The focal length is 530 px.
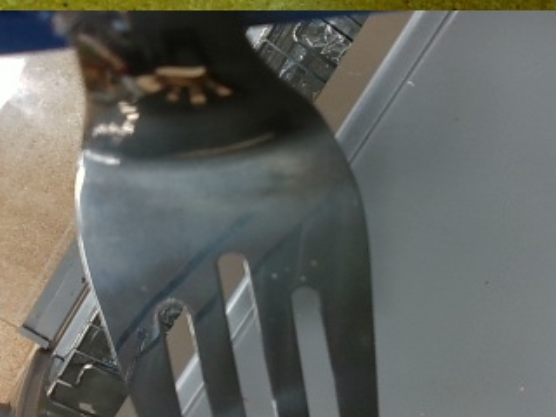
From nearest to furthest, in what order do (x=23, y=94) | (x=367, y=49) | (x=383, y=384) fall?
(x=367, y=49), (x=383, y=384), (x=23, y=94)

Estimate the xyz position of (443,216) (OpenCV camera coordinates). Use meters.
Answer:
(0.056, 0.004, 0.190)

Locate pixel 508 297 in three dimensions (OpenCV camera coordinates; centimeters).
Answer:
(8.5, 3.5, 20.5)

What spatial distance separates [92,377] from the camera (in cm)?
31.6

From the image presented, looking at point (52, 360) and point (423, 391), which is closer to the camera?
point (423, 391)

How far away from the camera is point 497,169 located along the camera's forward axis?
189 millimetres

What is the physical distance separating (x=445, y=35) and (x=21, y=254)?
1.186 ft

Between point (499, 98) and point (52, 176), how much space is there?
1.081 feet

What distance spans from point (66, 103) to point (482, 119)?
0.308 metres

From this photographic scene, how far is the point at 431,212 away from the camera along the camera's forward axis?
7.43 inches

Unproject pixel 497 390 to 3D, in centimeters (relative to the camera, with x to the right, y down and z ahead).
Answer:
(8.5, 7.4, 21.6)

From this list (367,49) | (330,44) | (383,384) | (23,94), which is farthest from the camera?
(23,94)

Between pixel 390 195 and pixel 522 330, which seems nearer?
pixel 390 195

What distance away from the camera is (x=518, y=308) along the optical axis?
207 millimetres

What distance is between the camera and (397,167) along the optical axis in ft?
0.596

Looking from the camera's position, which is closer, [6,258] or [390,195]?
[390,195]

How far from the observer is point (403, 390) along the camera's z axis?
208mm

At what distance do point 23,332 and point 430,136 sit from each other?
30.6cm

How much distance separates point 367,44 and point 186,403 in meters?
0.142

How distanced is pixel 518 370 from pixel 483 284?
0.044 m

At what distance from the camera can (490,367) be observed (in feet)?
0.697

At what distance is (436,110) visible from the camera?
179 mm

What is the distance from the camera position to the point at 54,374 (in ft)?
1.023
